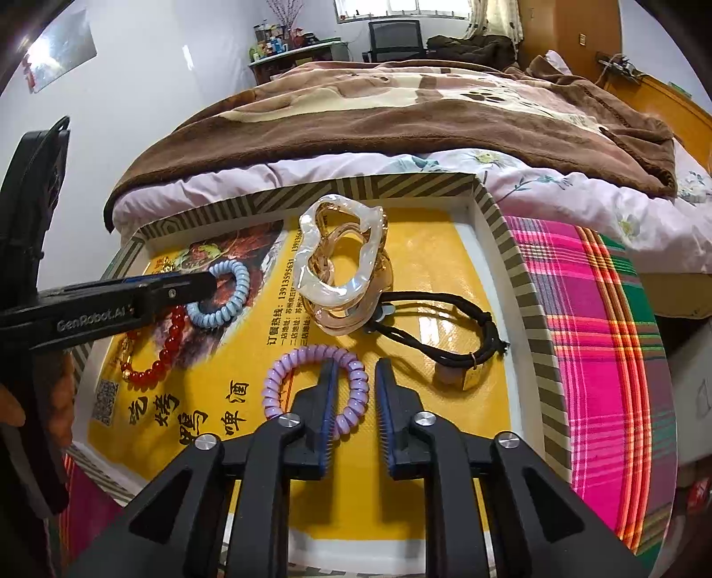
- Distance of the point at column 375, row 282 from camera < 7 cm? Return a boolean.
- False
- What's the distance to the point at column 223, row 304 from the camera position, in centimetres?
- 17 cm
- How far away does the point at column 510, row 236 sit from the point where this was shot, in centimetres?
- 13 cm
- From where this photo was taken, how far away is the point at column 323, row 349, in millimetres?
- 136 mm
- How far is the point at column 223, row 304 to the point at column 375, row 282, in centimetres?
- 11 cm
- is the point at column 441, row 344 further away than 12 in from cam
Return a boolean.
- False
